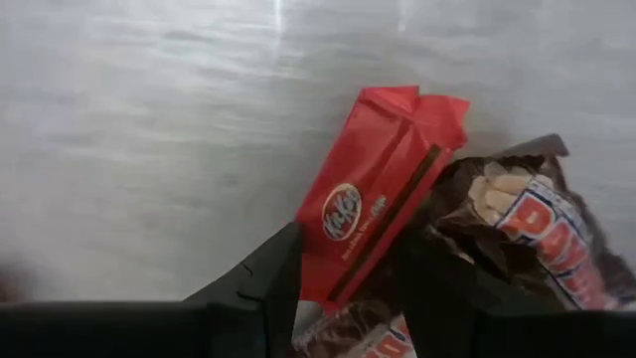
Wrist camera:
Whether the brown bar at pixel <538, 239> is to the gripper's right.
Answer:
yes
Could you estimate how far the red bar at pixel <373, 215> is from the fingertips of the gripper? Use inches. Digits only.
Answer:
0.6
